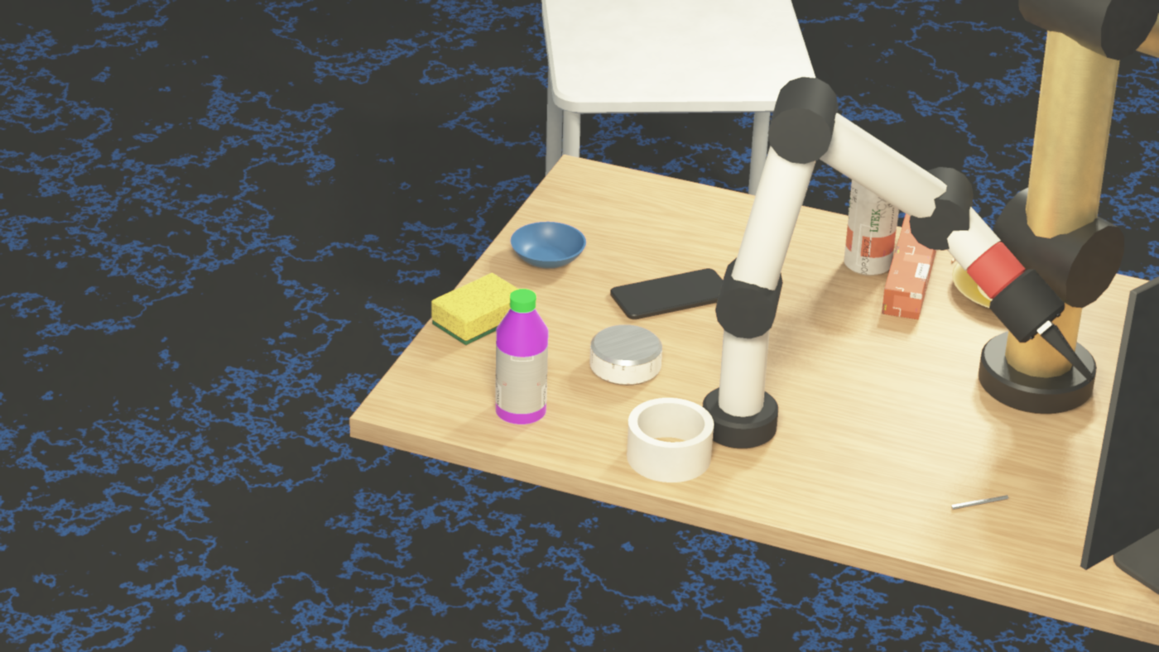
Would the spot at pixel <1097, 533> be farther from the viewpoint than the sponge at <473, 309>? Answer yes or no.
No
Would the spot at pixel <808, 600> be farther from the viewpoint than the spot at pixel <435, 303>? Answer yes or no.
Yes
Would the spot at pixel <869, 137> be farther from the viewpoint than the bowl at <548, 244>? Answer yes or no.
No
